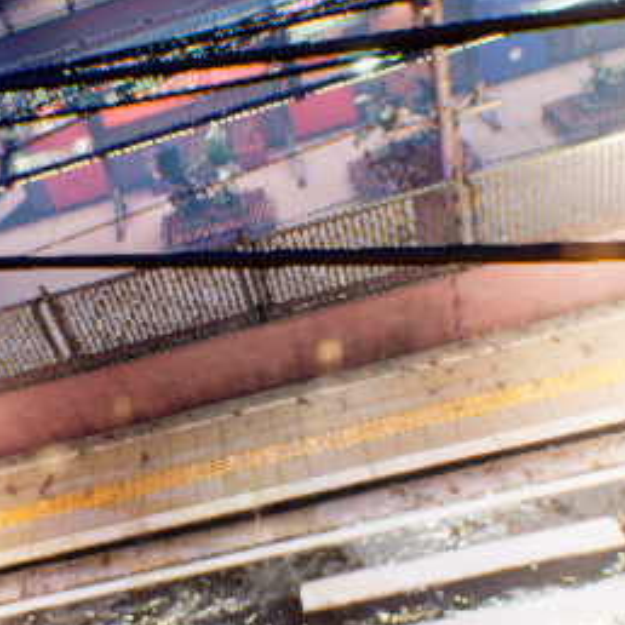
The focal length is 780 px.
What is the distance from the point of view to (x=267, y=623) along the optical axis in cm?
757

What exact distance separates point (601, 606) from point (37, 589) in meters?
5.97

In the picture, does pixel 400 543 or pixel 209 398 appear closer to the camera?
pixel 400 543

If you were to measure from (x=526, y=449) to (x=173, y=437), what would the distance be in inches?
170

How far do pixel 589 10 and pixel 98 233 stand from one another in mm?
30029

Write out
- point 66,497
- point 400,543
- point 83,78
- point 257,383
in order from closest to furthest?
point 83,78, point 400,543, point 66,497, point 257,383

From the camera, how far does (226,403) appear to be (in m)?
10.2

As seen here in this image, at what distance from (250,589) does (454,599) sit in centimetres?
207

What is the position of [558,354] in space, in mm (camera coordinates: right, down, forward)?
(2875, 589, 9815)

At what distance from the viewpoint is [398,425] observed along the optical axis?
30.5 feet

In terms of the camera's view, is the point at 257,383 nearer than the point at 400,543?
No

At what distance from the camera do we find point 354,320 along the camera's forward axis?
9919mm

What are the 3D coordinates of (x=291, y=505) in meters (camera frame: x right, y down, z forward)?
(-0.28, 2.25, 8.74)

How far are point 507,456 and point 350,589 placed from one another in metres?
2.37

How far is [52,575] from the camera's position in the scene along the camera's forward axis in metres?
8.58

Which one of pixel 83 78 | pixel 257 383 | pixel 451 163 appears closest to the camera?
pixel 83 78

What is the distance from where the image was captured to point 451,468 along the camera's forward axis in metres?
8.78

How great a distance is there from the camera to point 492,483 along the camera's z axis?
8575mm

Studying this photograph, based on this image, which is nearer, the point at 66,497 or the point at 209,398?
the point at 66,497

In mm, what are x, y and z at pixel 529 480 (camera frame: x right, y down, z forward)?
(2255, 1859, 8519)

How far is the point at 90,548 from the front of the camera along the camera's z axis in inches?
341

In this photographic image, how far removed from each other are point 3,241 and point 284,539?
90.0 ft

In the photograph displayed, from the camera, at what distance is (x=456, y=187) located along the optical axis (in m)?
9.32
